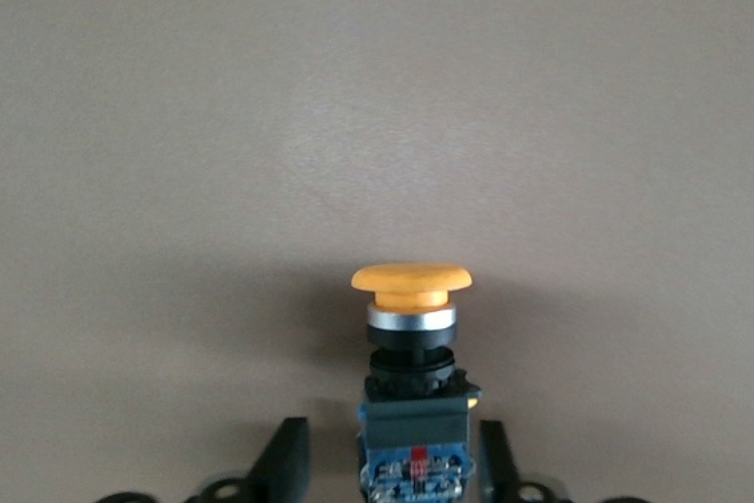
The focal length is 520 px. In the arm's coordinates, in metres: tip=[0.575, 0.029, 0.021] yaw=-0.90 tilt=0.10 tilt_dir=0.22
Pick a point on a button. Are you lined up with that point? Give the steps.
Button: at (411, 386)
Spot straight below the gripper: (396, 448)
Gap right in the picture ≈ 0.005 m
Gap up in the picture ≈ 0.020 m
Picture right, in the arm's axes = (cos(yaw), sin(yaw)) = (cos(-0.90), sin(-0.90)) = (0.622, -0.783)
Picture up, in the arm's axes = (-sin(yaw), cos(yaw)) = (0.783, 0.622)
Move = gap right · picture right + gap up · picture up = 0.005 · (0.622, -0.783) + 0.020 · (0.783, 0.622) = (0.019, 0.009) m
New position = tip + move = (0.575, 0.029) + (0.019, 0.009) = (0.594, 0.038) m
Distance to move = √(0.019² + 0.009²) = 0.021 m
Lined up (within 0.02 m)? 0.021 ≥ 0.02, so no
